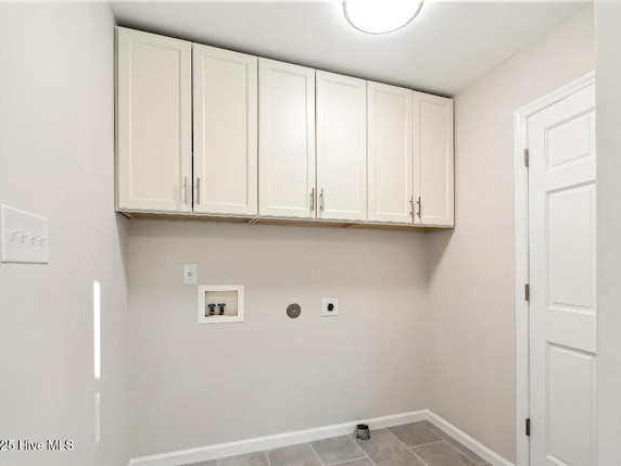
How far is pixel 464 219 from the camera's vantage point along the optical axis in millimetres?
2478

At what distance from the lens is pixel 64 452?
3.68 feet

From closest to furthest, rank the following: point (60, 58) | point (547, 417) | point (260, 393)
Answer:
point (60, 58) < point (547, 417) < point (260, 393)

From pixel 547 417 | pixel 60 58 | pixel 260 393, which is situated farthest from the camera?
pixel 260 393

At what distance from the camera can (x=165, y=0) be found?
173cm

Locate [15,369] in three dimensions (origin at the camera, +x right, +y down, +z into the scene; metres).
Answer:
(-0.71, 0.33, 0.85)

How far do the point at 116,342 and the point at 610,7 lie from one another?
7.21ft

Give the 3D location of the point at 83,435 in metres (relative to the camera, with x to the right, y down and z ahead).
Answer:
(-0.84, 0.74, 1.30)

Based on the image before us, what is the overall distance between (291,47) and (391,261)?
1.68 meters

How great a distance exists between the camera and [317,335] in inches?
100

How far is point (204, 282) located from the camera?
7.55ft

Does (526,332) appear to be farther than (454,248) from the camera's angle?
No

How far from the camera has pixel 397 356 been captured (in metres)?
2.74

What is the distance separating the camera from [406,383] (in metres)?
2.75

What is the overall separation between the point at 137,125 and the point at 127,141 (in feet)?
0.34

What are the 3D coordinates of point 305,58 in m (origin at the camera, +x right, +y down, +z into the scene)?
(-0.03, -1.11, 2.20)

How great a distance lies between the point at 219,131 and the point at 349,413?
7.14 ft

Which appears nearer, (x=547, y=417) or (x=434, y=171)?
(x=547, y=417)

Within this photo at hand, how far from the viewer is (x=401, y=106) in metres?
2.45

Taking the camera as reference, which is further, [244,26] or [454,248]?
[454,248]

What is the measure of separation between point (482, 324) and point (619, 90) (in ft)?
6.61

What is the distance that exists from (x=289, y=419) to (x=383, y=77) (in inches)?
98.1

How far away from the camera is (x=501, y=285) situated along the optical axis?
216cm
